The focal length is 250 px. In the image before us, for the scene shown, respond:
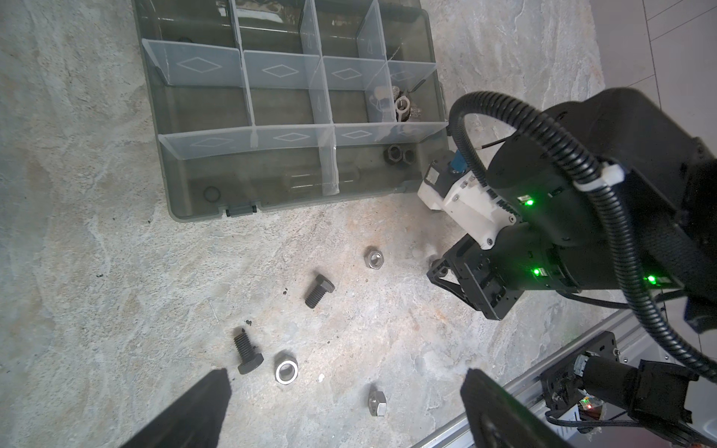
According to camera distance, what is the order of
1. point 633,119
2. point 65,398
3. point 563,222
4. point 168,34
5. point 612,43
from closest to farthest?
point 633,119 < point 563,222 < point 65,398 < point 168,34 < point 612,43

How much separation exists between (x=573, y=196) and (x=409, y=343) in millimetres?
248

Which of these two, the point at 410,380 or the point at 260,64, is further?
the point at 410,380

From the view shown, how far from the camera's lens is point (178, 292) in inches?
9.63

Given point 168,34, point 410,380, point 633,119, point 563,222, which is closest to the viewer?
point 633,119

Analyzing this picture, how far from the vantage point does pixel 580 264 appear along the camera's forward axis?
178mm

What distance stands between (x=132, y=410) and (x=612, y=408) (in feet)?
2.350

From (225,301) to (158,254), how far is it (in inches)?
2.96

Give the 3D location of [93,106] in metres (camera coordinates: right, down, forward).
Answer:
(-0.229, -0.112, 0.227)

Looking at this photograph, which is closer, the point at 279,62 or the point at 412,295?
the point at 279,62

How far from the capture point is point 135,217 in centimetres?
23.5

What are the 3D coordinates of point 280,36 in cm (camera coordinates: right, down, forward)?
(-7.5, -21.5, 28.6)

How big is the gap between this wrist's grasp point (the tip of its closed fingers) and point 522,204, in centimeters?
15.5

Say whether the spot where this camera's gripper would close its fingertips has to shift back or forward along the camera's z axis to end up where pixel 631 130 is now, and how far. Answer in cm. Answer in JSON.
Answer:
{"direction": "forward", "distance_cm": 3.1}

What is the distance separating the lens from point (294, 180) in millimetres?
287

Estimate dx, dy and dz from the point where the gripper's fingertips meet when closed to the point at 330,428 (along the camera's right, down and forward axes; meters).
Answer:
(-0.018, 0.156, 0.198)

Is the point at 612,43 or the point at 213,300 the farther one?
the point at 612,43

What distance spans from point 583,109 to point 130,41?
370 mm

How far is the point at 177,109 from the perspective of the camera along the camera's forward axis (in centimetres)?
24.8

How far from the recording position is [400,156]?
1.067 feet

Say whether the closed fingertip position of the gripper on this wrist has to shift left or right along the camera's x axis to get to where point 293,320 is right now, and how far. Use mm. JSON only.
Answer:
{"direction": "left", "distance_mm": 59}

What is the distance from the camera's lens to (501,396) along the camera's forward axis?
0.076 metres

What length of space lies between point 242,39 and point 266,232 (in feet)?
0.648

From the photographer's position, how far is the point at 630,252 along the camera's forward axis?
13.7cm

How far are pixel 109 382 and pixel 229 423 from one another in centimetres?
11.3

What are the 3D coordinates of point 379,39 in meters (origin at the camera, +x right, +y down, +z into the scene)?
(0.036, -0.203, 0.274)

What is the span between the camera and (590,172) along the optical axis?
0.125 m
